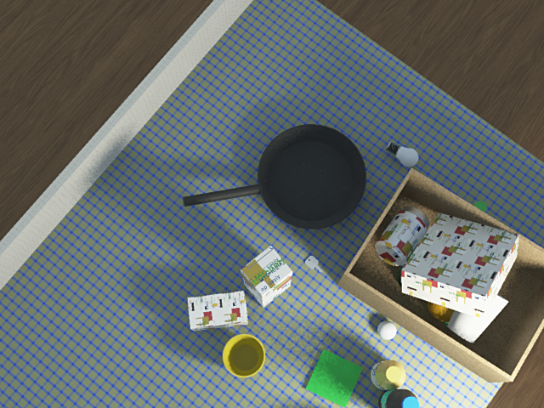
Need the box located at <218, 310>'s length. I need it in feet. Reply in plain English.
Answer: My estimate is 0.4 feet.
Looking at the picture, what's the actual width of the box located at <218, 310>, in feet? Reply in plain English.
Answer: Looks like 0.2 feet.
What's the as-the-crow-flies distance from the ball located at <387, 330> to the box located at <218, 310>, in feet? Reply in plain English.
Answer: They're about 1.2 feet apart.
distance camera the ball located at <387, 330>
I need it in feet. Reply in plain English.
Answer: Around 5.5 feet.
